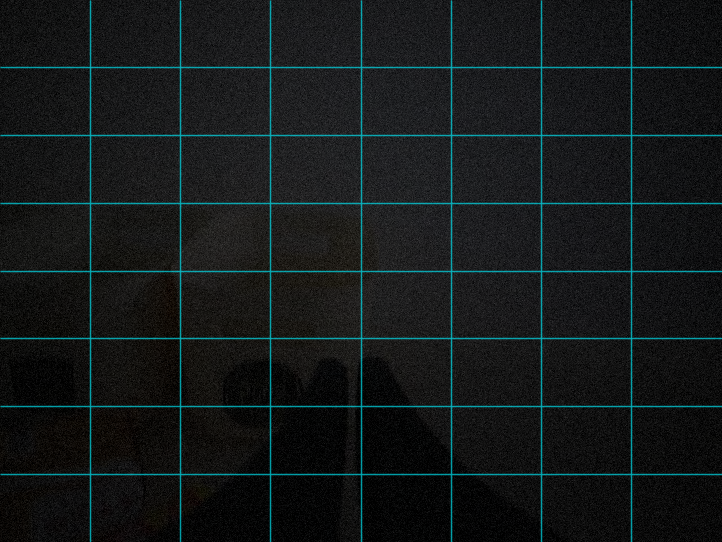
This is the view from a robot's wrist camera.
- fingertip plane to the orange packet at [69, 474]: 190 mm
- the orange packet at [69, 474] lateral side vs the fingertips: Left
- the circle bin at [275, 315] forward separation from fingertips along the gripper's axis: 290 mm
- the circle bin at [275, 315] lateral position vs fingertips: 62 mm left
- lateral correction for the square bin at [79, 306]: Left
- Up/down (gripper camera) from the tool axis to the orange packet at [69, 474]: Down
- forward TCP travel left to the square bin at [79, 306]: 286 mm
